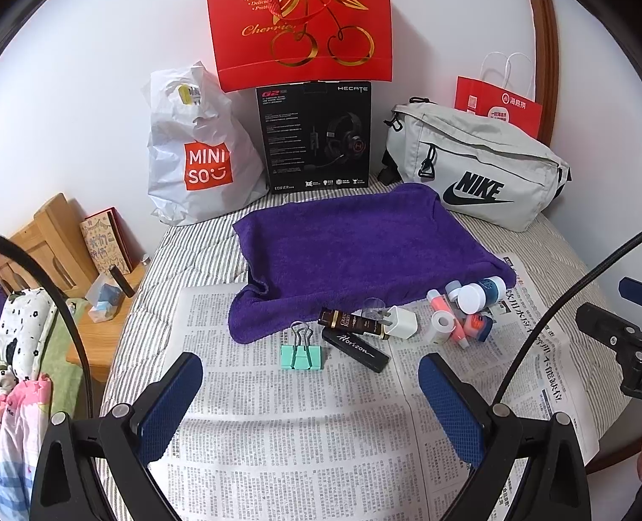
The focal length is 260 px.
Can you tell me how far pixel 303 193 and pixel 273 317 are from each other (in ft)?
1.077

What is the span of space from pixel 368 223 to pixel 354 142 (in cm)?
17.6

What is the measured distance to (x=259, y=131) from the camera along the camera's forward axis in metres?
0.475

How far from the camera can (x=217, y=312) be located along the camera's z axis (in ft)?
1.037

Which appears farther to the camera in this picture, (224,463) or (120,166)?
(120,166)

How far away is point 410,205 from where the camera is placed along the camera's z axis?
1.478 ft

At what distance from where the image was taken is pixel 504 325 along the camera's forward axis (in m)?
0.275

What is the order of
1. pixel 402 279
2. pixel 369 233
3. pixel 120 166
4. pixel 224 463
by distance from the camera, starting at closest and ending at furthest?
pixel 224 463
pixel 402 279
pixel 369 233
pixel 120 166

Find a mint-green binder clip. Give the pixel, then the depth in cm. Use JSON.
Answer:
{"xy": [300, 356], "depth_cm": 25.6}

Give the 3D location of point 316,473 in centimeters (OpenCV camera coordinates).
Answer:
(-0.1, 18.4, 16.9)

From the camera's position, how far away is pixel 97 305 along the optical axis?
1.614 ft

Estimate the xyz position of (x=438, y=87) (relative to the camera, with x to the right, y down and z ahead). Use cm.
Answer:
(28.1, -42.0, 47.2)

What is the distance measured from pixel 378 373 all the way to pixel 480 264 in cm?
20.4

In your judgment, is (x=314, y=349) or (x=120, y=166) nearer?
(x=314, y=349)

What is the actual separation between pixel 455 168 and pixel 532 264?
22.6 cm

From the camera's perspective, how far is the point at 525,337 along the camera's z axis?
0.254 meters

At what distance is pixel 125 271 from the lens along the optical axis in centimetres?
64.1

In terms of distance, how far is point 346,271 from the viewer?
1.160 feet
